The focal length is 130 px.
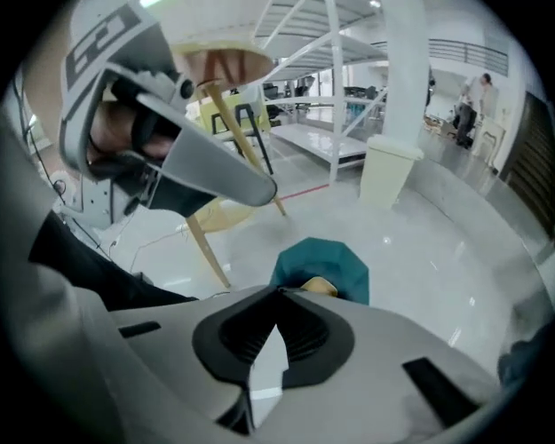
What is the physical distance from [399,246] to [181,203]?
89.7 cm

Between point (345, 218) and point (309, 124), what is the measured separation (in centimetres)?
201.5

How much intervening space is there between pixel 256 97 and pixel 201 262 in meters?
1.226

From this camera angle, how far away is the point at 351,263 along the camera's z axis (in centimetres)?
32.4

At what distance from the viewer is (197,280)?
624mm

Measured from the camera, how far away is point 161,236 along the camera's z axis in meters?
0.888

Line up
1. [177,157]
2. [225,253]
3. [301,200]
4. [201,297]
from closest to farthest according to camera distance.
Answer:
[177,157]
[201,297]
[225,253]
[301,200]

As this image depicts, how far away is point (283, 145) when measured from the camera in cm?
184.6

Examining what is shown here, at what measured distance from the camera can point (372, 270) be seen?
53.5 cm

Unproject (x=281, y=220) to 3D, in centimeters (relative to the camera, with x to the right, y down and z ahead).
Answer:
(2.2, -0.8, 83.2)

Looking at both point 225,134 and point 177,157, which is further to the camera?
point 225,134

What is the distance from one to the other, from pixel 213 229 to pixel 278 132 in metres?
1.975

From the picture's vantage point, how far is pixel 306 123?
6.530 feet

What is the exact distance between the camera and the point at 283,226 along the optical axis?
2.608ft

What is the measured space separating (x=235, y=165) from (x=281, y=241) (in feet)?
2.186

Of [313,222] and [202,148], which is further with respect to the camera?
[313,222]

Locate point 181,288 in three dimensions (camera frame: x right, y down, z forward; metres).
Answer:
(-0.519, 0.366, 0.596)

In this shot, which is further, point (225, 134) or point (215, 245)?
point (225, 134)

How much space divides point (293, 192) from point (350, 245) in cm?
57.2

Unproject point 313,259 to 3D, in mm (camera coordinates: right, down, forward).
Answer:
(111, 115, 392)

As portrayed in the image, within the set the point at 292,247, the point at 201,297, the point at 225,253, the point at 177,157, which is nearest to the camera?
the point at 177,157

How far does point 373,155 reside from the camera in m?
0.606

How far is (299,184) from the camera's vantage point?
1076mm
